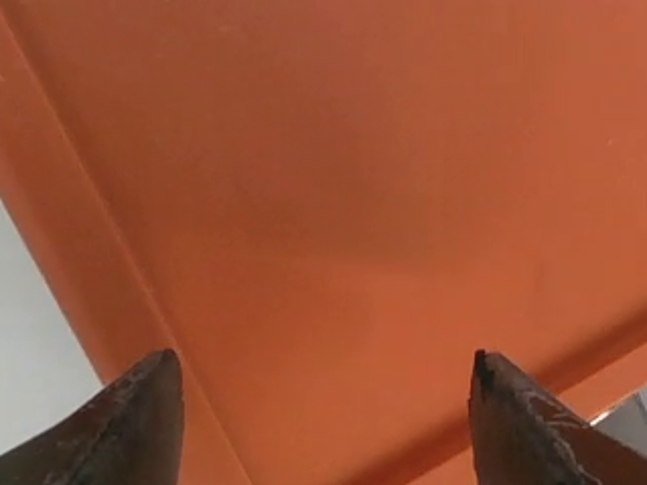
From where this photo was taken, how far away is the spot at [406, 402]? 165 millimeters
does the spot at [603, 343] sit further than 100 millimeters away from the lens yes
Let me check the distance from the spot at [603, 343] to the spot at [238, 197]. 78 millimeters
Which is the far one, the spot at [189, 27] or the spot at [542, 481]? the spot at [189, 27]
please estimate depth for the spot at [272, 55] 160 millimeters
